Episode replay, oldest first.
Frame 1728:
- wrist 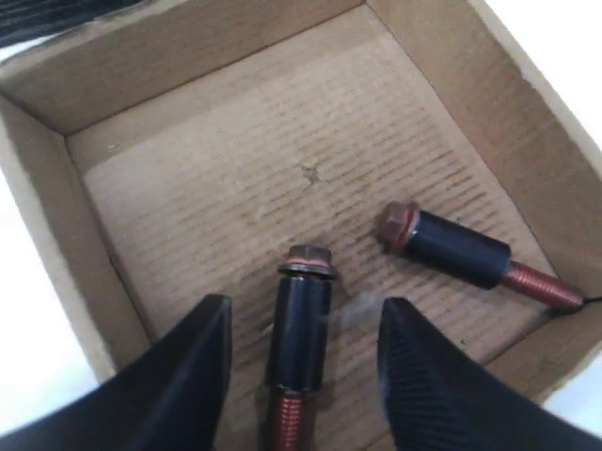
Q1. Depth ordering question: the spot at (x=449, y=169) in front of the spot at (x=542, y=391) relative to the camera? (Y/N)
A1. N.

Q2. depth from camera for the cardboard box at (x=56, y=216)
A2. The depth is 13.4 cm.

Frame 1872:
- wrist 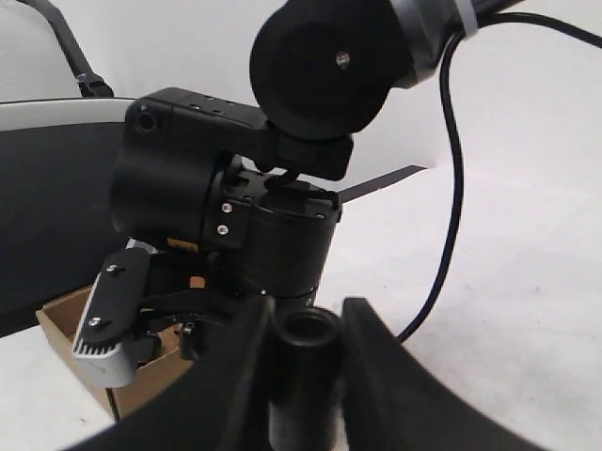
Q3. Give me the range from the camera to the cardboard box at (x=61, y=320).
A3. The camera is 46.2 cm from the cardboard box at (x=61, y=320).

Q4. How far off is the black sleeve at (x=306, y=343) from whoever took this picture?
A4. 10.1 cm from the camera.

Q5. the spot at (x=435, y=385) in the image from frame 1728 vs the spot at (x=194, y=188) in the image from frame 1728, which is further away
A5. That would be the spot at (x=194, y=188) in the image from frame 1728.

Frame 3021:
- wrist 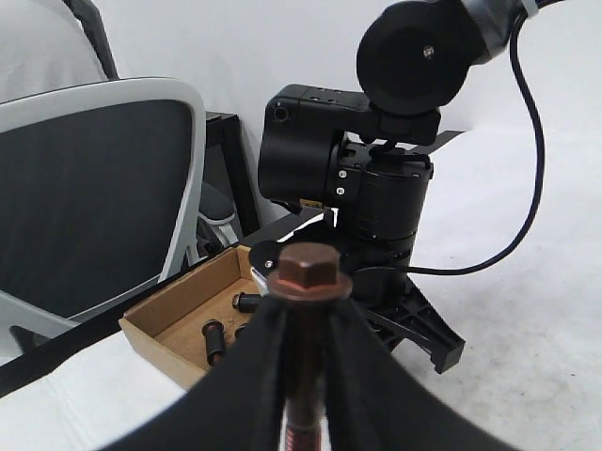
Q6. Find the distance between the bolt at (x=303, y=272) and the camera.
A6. The camera is 10.1 cm from the bolt at (x=303, y=272).

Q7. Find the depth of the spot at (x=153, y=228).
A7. Close to 80.4 cm.

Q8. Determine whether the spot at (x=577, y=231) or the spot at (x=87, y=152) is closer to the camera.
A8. The spot at (x=577, y=231), it seems.

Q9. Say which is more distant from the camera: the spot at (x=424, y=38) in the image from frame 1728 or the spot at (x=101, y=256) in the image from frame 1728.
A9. It would be the spot at (x=424, y=38) in the image from frame 1728.

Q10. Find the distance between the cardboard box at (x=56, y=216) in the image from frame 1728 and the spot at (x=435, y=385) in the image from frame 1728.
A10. 11.0 cm

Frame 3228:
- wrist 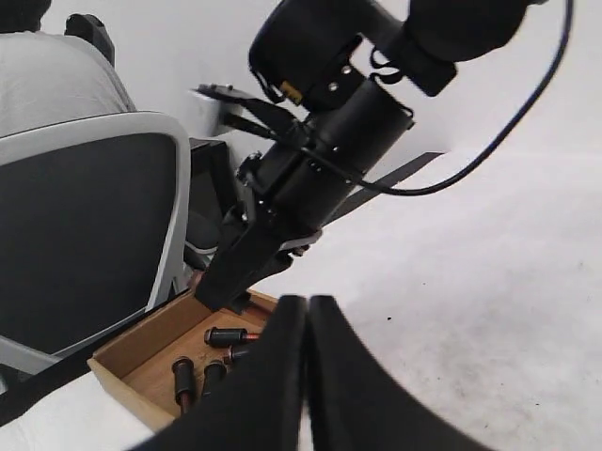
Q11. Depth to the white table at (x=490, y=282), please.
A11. Estimated at 48.4 cm.

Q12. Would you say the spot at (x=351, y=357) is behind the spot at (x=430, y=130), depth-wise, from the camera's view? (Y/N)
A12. N.

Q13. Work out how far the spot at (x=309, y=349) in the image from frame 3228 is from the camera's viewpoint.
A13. It's 10.0 cm away.

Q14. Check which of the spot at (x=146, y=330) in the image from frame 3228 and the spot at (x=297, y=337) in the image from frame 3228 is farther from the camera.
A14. Probably the spot at (x=146, y=330) in the image from frame 3228.

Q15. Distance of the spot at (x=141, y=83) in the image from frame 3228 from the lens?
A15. Looks like 168.9 cm.

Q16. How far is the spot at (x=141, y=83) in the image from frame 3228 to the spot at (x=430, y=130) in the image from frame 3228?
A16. Around 118.0 cm, point to point.

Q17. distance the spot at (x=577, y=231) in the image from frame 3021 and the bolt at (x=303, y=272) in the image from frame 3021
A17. Straight line: 50.5 cm.

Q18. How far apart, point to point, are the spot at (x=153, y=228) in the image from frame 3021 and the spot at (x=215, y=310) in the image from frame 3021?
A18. Close to 35.1 cm.

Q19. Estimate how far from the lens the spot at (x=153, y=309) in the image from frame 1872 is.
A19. 23.7 cm, roughly.

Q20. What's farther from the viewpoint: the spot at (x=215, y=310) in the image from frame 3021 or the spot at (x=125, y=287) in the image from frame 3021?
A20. The farther one is the spot at (x=125, y=287) in the image from frame 3021.

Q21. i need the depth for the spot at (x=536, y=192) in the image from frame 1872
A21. Around 75.0 cm.

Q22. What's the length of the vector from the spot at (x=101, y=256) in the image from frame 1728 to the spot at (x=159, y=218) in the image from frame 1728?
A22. 2.4 cm or so.

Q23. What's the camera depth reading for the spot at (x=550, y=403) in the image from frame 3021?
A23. It's 32.3 cm away.

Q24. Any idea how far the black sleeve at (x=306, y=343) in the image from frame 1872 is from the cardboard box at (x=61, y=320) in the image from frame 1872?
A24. Estimated: 44.1 cm.

